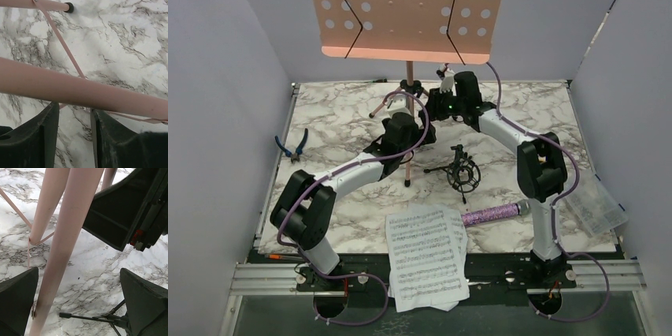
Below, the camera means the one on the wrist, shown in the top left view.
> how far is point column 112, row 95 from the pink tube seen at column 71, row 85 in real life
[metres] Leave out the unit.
0.029
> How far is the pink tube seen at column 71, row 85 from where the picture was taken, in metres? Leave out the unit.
0.088
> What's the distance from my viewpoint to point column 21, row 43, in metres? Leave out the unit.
0.384
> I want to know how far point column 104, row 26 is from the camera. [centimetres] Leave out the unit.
29.7
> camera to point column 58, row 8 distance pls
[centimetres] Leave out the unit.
27.8
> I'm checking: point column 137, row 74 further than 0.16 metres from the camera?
Yes.
